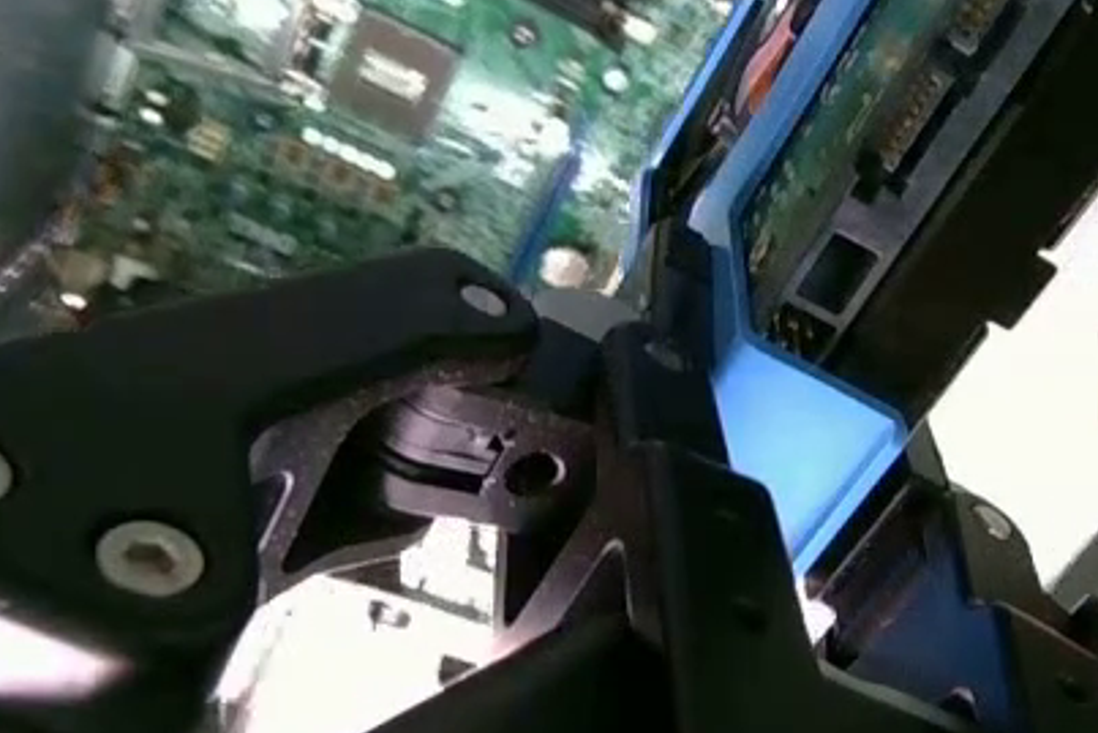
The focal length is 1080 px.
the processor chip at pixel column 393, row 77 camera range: 41 cm.
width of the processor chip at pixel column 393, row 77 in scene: 4 cm.
